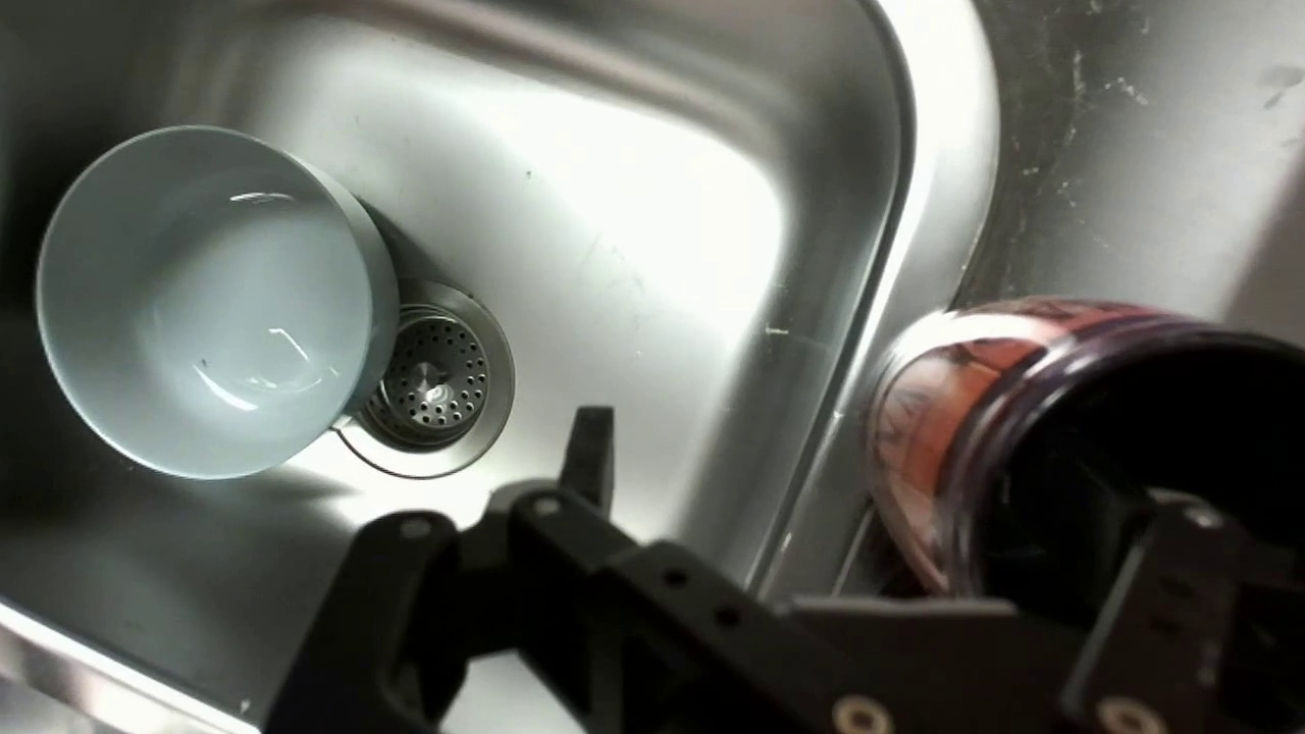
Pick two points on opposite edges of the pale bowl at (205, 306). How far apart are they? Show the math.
Actual size ≈ 17.8 cm
Edges: (69, 401), (349, 194)
Size in pixels = sqrt((349 - 69)^2 + (401 - 194)^2) = 348 px
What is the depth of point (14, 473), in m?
0.386
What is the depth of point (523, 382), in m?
0.433
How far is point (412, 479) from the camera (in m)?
0.446
